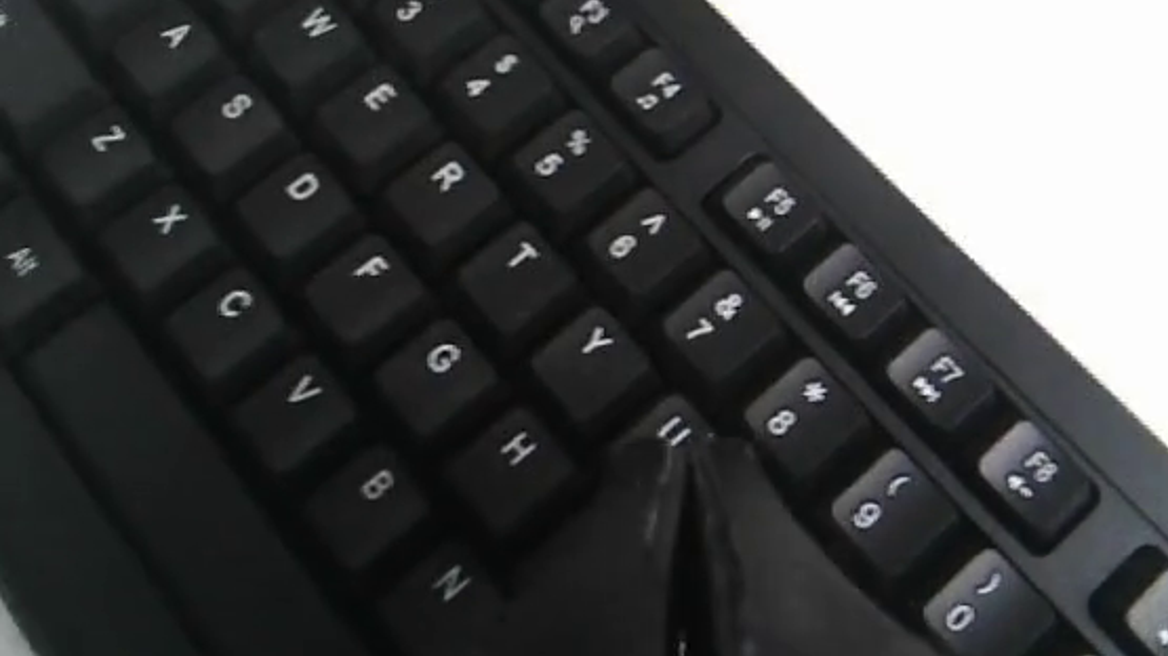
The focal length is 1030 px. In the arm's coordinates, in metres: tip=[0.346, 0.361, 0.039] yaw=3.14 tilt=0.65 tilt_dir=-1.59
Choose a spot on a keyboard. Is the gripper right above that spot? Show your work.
Keyboard: pixel (409, 205)
Going straight down, the gripper lands at: (674, 575)
Offset right in the image: about -0.044 m
Offset up in the image: about 0.057 m
Image right, in the arm's axes = (cos(yaw), sin(yaw)) = (cos(3.14), sin(3.14)) = (-1.000, 0.002)
Image up, in the arm's axes = (-sin(yaw), cos(yaw)) = (-0.002, -1.000)
Move = offset right * image right + offset up * image up = -0.044 * (-1.000, 0.002) + 0.057 * (-0.002, -1.000) = (0.044, -0.057) m
Goal = tip + move = (0.346, 0.361) + (0.044, -0.057) = (0.390, 0.304) m
Length of the move = sqrt(0.044^2 + (-0.057)^2) = 0.072 m
Lined up (within 0.02 m)? 0.072 >= 0.02, so no
